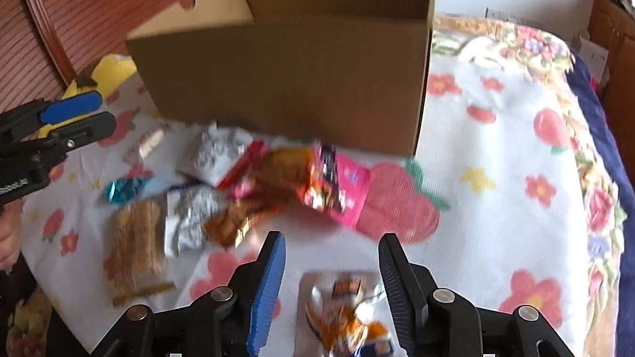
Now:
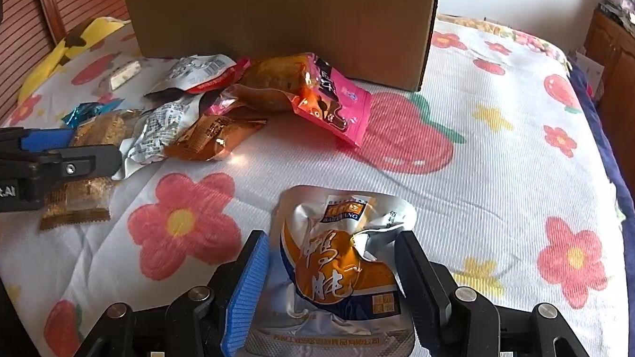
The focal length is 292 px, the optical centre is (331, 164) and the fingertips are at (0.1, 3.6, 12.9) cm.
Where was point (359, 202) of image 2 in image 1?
[356, 281]
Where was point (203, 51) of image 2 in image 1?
[221, 120]
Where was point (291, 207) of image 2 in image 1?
[308, 288]
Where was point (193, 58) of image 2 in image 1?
[214, 137]
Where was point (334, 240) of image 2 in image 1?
[344, 312]
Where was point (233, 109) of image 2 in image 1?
[254, 194]
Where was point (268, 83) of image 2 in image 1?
[281, 175]
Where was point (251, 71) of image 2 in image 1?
[267, 162]
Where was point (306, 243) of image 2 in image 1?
[324, 314]
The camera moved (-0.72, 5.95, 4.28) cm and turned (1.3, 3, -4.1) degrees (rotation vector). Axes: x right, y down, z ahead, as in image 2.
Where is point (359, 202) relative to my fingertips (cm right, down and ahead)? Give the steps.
Match in image 1: (356, 281)
Lens distortion: too large to triangulate
Depth ~ 12.2 cm
Right of the camera = (x - centre x) * depth / focal length = (359 - 331) * 12.2 / 292 = 1.2 cm
Down from the camera = (y - centre y) * depth / focal length = (202 - 164) * 12.2 / 292 = 1.6 cm
Offset = (right, down, depth) - fingertips = (1.2, 1.6, 12.2) - (0.1, 3.6, 12.9) = (1.1, -2.0, -0.7) cm
Is that point where the fingertips would close? no
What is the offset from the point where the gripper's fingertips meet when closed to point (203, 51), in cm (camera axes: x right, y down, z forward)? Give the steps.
Match in image 1: (221, 120)
Lens distortion: too large to triangulate
Depth ~ 24.1 cm
Right of the camera ~ -12.0 cm
Down from the camera ~ -10.6 cm
Offset = (right, down, depth) - fingertips = (-12.0, -10.6, 24.1) - (0.1, 3.6, 12.9) = (-12.1, -14.2, 11.2) cm
Is that point where the fingertips would close? no
